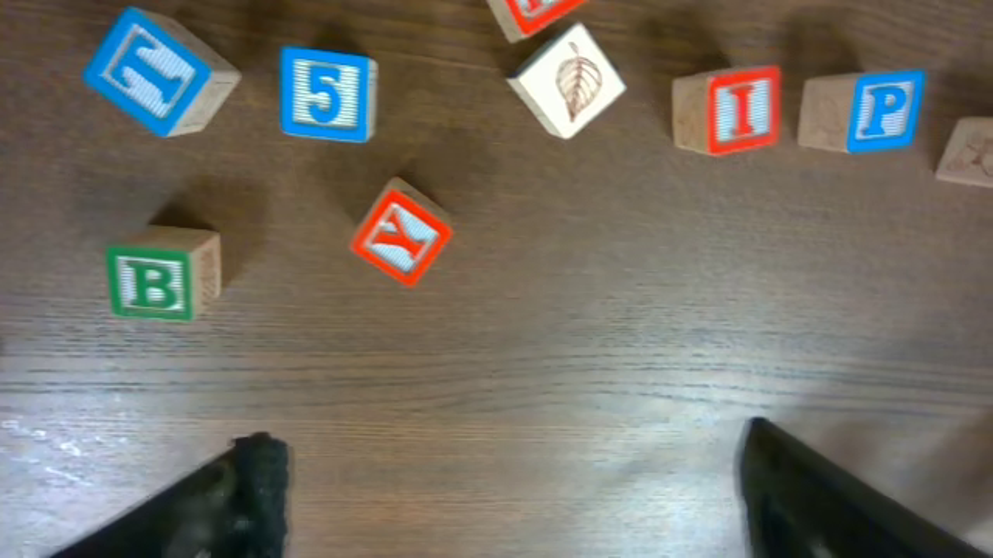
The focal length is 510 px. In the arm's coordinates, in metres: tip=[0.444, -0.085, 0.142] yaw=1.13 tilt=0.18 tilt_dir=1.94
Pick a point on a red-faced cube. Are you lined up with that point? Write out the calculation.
Red-faced cube: pixel (401, 239)
Where the gripper would land: (455, 250)
Error right in the image ≈ -0.023 m
Error up in the image ≈ 0.013 m
Image right, in the arm's axes = (cos(yaw), sin(yaw)) = (cos(1.13), sin(1.13)) = (0.427, 0.904)
Image up, in the arm's axes = (-sin(yaw), cos(yaw)) = (-0.904, 0.427)
Move = error right × image right + error up × image up = -0.023 × (0.427, 0.904) + 0.013 × (-0.904, 0.427) = (-0.022, -0.015) m
Goal = tip + move = (0.444, -0.085) + (-0.022, -0.015) = (0.422, -0.100) m
Length of the move = √((-0.022)² + (-0.015)²) = 0.027 m
Lined up (within 0.02 m)? 0.027 ≥ 0.02, so no
